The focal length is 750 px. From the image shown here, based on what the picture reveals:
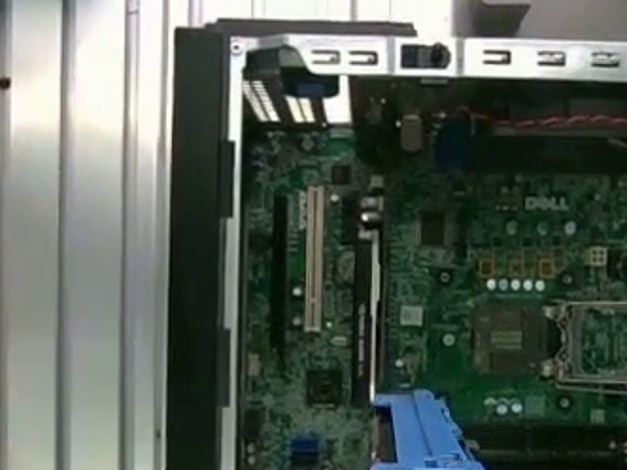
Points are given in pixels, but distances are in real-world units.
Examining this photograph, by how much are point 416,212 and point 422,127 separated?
0.168ft

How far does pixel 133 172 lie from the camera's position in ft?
1.606

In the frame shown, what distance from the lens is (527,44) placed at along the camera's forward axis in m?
0.300

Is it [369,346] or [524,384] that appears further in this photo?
[524,384]

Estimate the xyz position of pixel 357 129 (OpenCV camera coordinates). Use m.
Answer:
(0.027, -0.063, 0.457)

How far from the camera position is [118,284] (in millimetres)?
484

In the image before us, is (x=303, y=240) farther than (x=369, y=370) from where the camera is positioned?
Yes

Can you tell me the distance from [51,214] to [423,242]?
23.5 cm

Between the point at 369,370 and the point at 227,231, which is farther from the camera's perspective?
the point at 369,370

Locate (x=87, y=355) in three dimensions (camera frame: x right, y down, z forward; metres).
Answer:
(-0.141, 0.077, 0.481)

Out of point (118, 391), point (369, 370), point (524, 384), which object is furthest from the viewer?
point (118, 391)

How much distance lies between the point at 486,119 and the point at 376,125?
123 millimetres

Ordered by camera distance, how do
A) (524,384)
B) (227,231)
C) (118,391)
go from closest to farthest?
(227,231) < (524,384) < (118,391)

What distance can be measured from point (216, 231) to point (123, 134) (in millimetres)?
213

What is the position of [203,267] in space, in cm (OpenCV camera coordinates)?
(-4.3, 1.3, 30.3)

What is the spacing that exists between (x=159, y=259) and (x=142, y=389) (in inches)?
3.25

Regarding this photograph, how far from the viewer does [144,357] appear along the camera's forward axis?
0.478 m

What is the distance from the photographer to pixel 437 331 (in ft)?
1.465

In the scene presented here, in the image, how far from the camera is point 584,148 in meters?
0.337

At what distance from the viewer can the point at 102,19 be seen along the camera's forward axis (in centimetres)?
49.9

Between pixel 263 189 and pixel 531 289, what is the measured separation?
0.173 metres

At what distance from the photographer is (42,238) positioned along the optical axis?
1.607 ft

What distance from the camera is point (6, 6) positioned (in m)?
0.505
